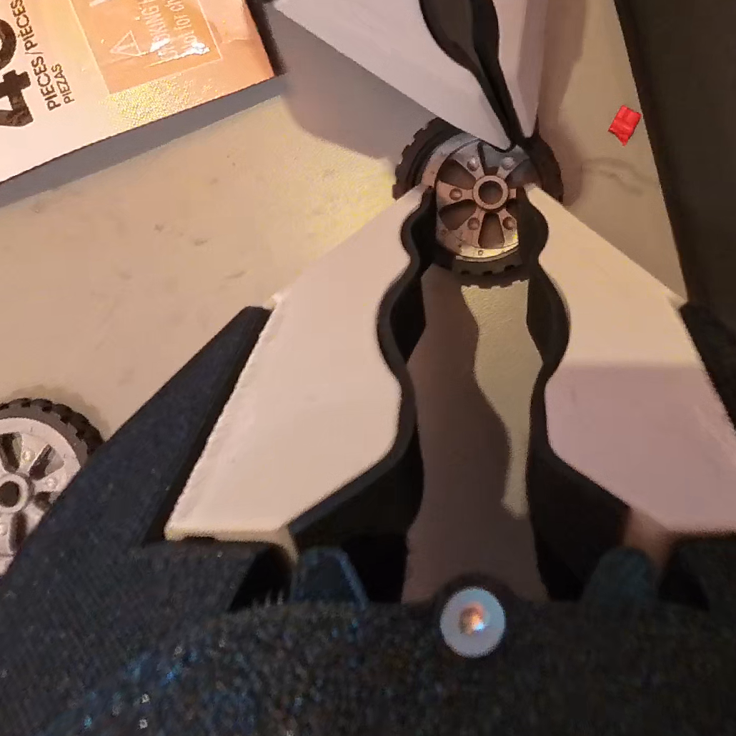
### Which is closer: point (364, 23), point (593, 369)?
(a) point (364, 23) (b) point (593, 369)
b

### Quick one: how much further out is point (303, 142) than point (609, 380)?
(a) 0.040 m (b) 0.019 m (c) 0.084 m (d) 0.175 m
c

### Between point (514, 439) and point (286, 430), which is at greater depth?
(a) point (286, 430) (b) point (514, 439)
b

